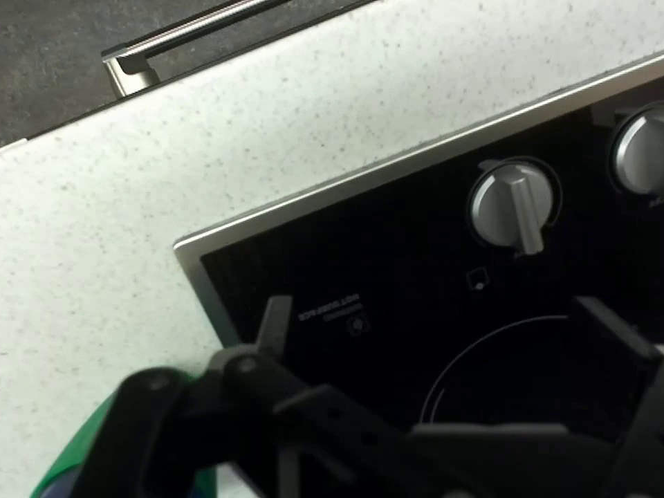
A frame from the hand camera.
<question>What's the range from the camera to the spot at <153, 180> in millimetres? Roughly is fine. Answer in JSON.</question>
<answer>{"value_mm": 240}</answer>
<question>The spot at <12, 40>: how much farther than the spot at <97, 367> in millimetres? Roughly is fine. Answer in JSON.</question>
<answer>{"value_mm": 739}</answer>
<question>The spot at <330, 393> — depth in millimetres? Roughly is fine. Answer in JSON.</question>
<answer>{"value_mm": 98}</answer>
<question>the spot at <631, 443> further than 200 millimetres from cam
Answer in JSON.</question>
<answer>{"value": false}</answer>
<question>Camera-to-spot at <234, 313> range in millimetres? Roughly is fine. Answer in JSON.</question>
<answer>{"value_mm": 265}</answer>
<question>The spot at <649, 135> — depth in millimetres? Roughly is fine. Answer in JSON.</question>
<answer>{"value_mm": 247}</answer>
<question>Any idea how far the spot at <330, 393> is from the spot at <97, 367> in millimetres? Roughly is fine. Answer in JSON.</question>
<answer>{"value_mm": 219}</answer>
